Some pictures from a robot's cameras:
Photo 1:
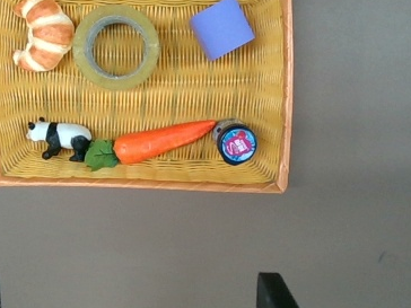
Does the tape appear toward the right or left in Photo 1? left
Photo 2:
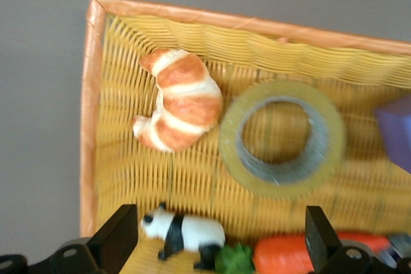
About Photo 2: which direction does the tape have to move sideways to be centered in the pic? left
